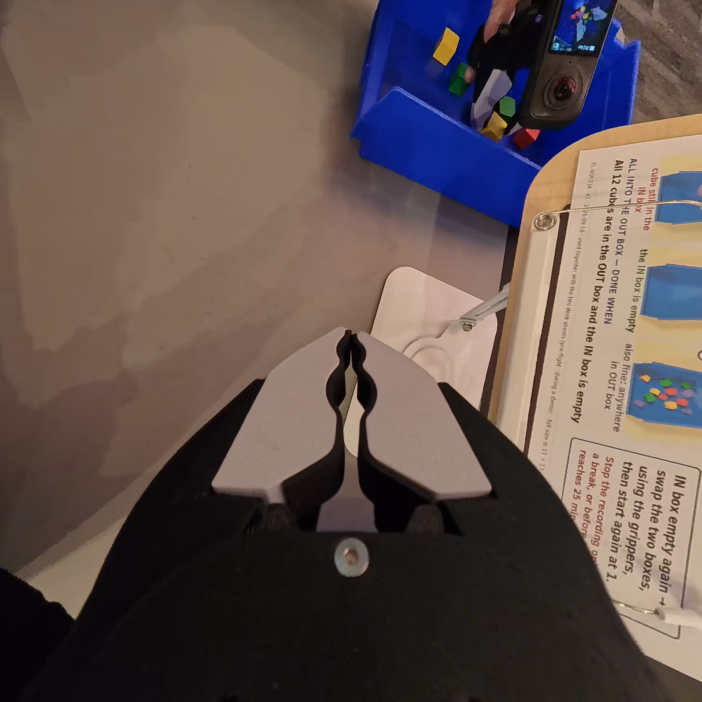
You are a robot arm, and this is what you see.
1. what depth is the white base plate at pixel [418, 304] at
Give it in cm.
35.2 centimeters
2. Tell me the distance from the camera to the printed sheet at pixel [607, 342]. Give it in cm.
17.3 centimeters
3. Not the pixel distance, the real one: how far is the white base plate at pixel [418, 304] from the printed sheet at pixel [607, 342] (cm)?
19.9 centimeters
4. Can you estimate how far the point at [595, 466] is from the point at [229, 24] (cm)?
48.5 centimeters
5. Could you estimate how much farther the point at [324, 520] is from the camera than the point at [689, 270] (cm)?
14.9 centimeters
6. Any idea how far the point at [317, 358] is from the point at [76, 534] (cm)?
29.6 centimeters
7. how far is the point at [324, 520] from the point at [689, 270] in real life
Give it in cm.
34.4 centimeters
